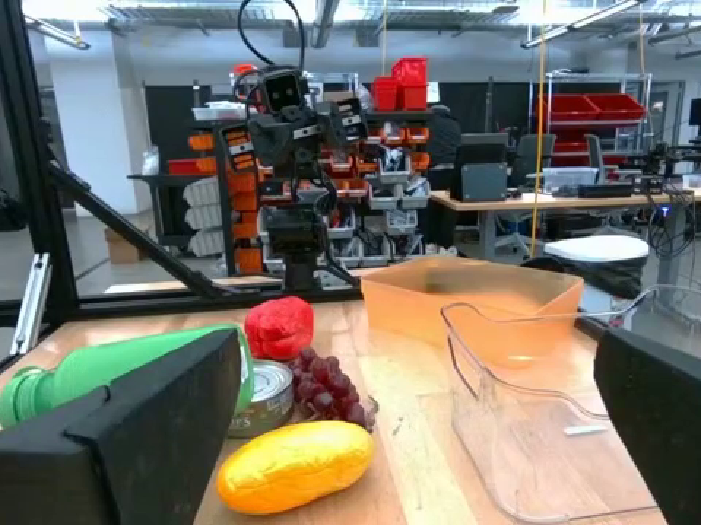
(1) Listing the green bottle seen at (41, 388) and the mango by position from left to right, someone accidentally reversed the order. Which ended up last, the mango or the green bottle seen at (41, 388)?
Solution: the green bottle
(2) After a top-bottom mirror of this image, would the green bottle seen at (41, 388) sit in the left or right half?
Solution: left
